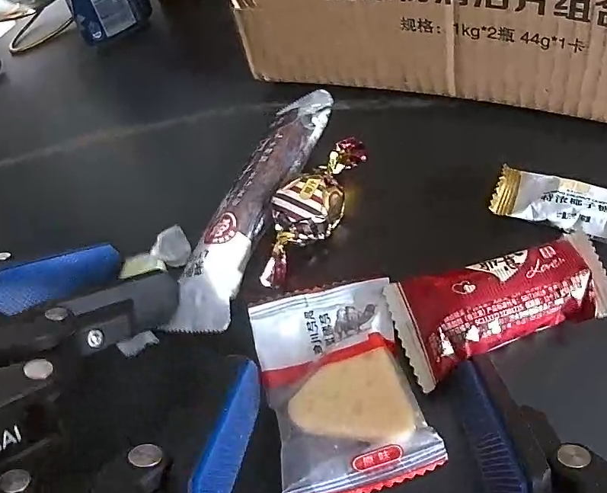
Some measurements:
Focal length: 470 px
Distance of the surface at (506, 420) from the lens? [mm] 83
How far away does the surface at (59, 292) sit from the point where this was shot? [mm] 150
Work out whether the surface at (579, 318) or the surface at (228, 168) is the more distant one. surface at (228, 168)
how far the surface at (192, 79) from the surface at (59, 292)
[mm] 157
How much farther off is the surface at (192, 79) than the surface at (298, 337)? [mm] 126
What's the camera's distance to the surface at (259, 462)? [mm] 119
